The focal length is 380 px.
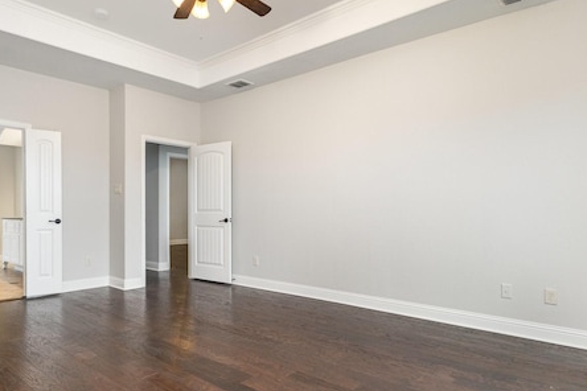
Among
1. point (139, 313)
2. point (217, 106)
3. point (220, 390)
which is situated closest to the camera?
point (220, 390)

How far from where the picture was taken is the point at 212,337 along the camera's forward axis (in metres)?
3.25

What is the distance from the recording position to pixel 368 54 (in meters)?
4.56

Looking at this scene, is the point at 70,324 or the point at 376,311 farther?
the point at 376,311

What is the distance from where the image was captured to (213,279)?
5750mm

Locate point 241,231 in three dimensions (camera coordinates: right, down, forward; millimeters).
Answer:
(-812, 562, 5723)

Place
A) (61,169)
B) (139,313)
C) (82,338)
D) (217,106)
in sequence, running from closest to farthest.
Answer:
(82,338) → (139,313) → (61,169) → (217,106)

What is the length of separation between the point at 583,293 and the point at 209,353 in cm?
309

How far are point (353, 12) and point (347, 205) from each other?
6.79ft

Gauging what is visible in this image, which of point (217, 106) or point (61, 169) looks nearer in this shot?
point (61, 169)

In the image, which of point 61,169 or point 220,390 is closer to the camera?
point 220,390

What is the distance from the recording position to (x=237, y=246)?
5.76m

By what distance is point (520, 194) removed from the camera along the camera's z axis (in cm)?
360

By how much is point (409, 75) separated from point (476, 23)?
0.73 m

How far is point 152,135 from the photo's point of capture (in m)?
5.62

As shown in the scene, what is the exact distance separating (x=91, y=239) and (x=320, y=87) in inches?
151

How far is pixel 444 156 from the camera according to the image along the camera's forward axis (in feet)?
13.2

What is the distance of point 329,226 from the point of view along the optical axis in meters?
4.77

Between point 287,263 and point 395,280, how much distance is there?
1.52 metres

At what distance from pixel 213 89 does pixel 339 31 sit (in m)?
2.23

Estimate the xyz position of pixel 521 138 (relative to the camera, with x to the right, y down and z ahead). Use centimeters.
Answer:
(202, -50, 362)

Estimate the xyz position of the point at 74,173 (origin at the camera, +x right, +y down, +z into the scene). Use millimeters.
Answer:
(-3077, -303, 5119)

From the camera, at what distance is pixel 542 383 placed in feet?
8.44
